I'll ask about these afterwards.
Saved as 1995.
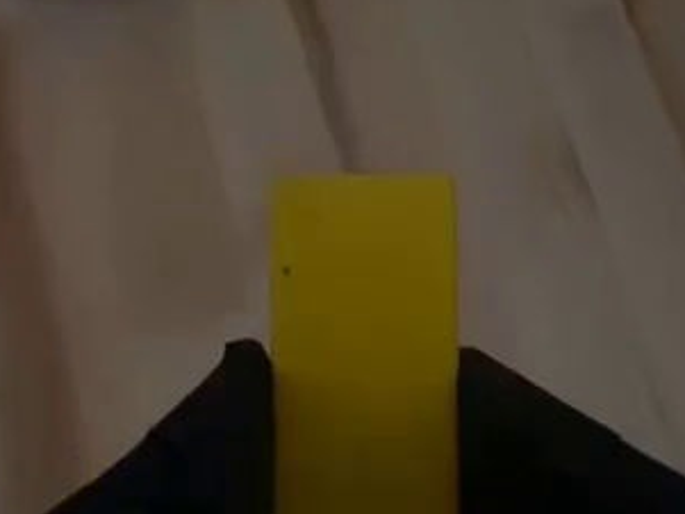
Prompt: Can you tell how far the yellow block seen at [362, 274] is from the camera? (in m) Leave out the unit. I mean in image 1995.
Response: 0.099

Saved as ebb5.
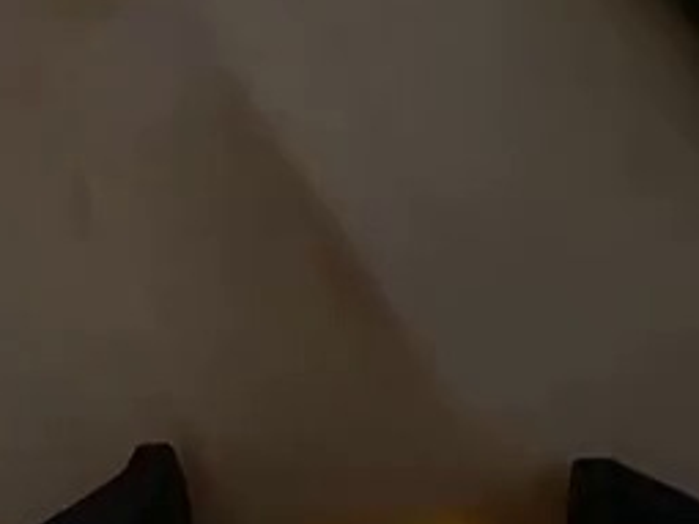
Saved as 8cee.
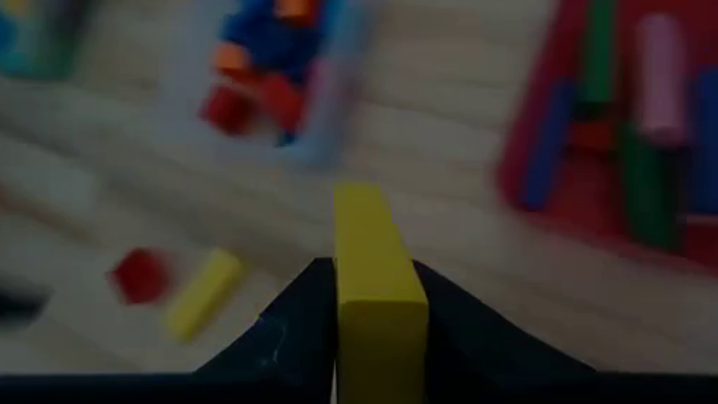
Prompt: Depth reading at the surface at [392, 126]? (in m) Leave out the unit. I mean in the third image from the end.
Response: 0.301

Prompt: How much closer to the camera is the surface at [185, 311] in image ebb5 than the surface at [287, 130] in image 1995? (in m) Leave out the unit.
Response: 0.189

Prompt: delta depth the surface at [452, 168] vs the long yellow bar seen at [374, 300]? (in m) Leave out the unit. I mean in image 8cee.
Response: 0.232

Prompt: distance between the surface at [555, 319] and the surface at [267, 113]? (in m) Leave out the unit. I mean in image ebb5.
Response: 0.045

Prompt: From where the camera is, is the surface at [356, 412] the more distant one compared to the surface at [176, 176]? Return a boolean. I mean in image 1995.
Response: False

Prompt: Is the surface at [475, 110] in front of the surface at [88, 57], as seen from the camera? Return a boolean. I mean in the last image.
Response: True

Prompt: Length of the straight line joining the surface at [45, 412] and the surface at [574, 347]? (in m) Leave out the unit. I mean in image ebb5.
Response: 0.066

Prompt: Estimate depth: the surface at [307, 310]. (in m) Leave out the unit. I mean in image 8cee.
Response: 0.077

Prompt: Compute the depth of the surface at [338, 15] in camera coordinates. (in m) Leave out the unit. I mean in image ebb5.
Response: 0.118

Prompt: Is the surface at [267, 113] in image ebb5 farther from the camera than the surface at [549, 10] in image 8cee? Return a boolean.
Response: False

